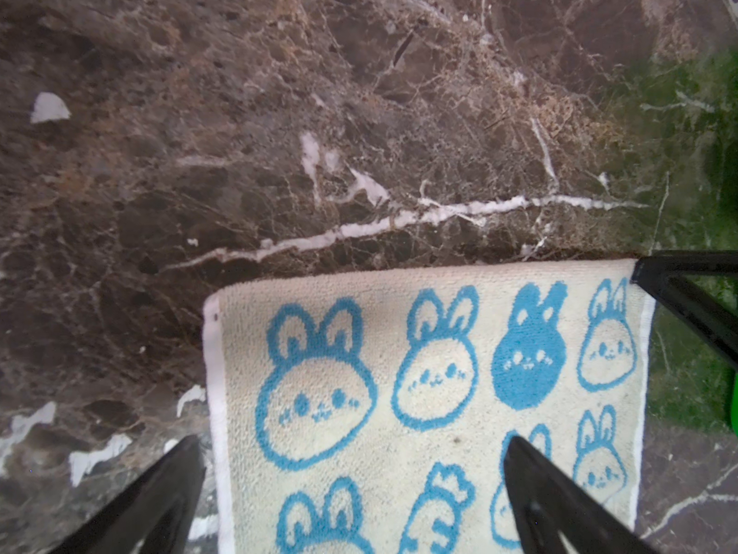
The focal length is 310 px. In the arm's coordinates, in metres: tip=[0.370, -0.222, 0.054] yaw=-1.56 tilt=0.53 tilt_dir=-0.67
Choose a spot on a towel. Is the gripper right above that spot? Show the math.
Towel: at (378, 377)
Spot straight below the gripper: (314, 399)
Gap right in the image ≈ 0.030 m
Gap up in the image ≈ 0.005 m
Image right, in the arm's axes = (cos(yaw), sin(yaw)) = (cos(-1.56), sin(-1.56)) = (0.011, -1.000)
Image up, in the arm's axes = (-sin(yaw), cos(yaw)) = (1.000, 0.011)
Move = gap right * image right + gap up * image up = 0.030 * (0.011, -1.000) + 0.005 * (1.000, 0.011) = (0.005, -0.030) m
Target = tip + move = (0.370, -0.222) + (0.005, -0.030) = (0.375, -0.252) m
Distance to move = sqrt(0.005^2 + (-0.030)^2) = 0.030 m
Lined up (within 0.02 m)? 0.030 >= 0.02, so no
